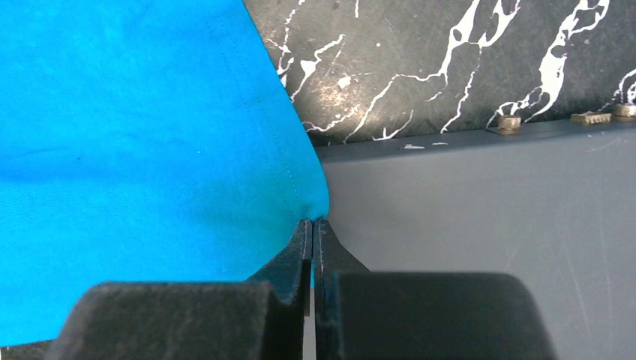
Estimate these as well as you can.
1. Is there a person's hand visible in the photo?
No, there isn't.
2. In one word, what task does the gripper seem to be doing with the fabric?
Folding
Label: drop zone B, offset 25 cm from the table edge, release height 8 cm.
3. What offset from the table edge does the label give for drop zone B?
The label gives an offset of 25 cm from the table edge.
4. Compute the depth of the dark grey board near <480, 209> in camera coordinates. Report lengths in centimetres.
16.1 centimeters.
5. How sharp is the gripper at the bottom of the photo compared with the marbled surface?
The gripper looks blurrier than the marbled surface.
